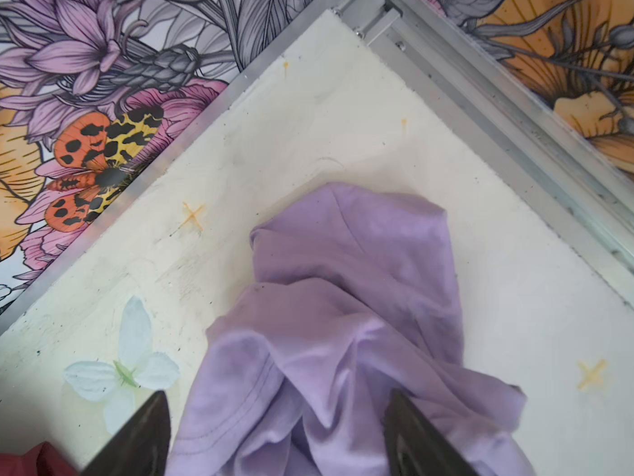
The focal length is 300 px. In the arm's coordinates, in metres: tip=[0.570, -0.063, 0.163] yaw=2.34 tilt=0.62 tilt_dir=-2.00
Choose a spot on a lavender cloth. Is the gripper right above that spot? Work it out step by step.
Lavender cloth: at (344, 322)
Where the gripper would land: (295, 367)
Offset right in the picture ≈ 0.021 m
Offset up in the picture ≈ 0.016 m
Picture right, in the arm's axes = (cos(yaw), sin(yaw)) = (cos(2.34), sin(2.34)) = (-0.696, 0.718)
Picture up, in the arm's axes = (-sin(yaw), cos(yaw)) = (-0.718, -0.696)
Move = offset right × picture right + offset up × picture up = 0.021 × (-0.696, 0.718) + 0.016 × (-0.718, -0.696) = (-0.026, 0.004) m
Goal = tip + move = (0.570, -0.063) + (-0.026, 0.004) = (0.544, -0.059) m
Distance to move = √((-0.026)² + 0.004²) = 0.026 m
Lined up (within 0.02 m)? 0.026 ≥ 0.02, so no
